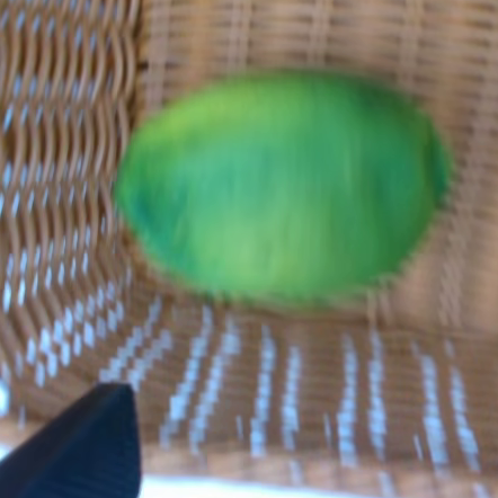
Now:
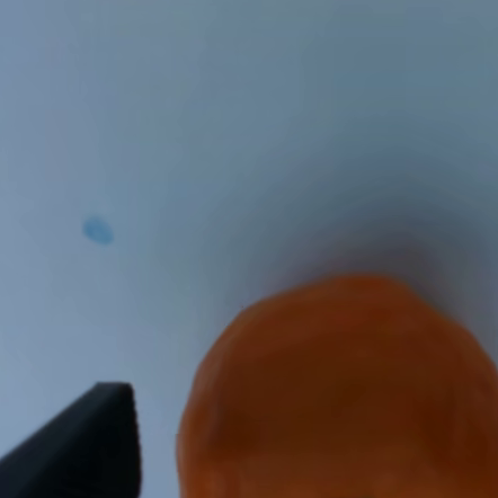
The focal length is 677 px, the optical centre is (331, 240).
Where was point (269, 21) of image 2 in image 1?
out of view
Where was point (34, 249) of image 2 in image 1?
out of view
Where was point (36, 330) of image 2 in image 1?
out of view
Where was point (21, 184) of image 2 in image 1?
out of view
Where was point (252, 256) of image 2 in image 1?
out of view
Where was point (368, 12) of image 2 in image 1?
out of view
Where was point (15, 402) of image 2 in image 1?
out of view
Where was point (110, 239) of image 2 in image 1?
out of view
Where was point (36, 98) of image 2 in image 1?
out of view
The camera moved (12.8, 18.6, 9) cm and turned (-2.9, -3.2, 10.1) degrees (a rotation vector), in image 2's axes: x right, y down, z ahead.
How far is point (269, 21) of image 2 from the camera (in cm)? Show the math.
In image 1: out of view, so can't triangulate
Depth by eye: about 16.9 cm
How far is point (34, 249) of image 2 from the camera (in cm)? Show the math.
In image 1: out of view, so can't triangulate
Depth by eye: about 18.0 cm
